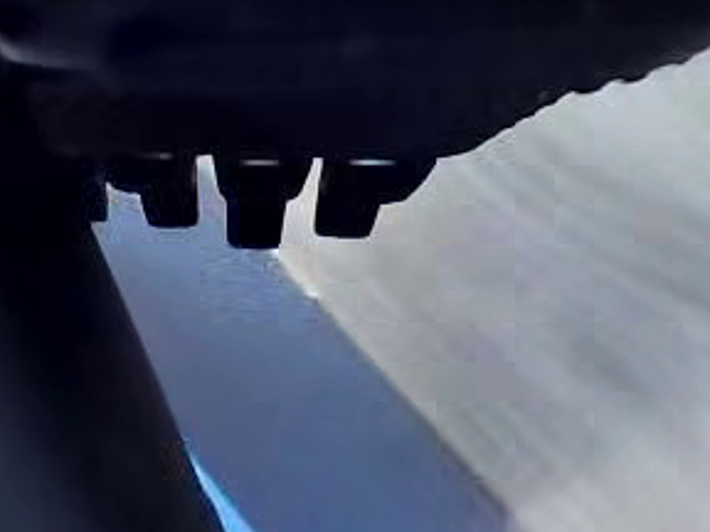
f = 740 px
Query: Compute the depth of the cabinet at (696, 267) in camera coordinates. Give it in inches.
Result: 8.8
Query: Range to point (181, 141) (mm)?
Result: 61
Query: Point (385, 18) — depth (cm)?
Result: 5.5
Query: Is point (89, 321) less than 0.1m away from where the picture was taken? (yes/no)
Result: yes
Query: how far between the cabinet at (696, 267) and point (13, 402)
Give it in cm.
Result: 21.0
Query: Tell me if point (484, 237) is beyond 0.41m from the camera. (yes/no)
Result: no
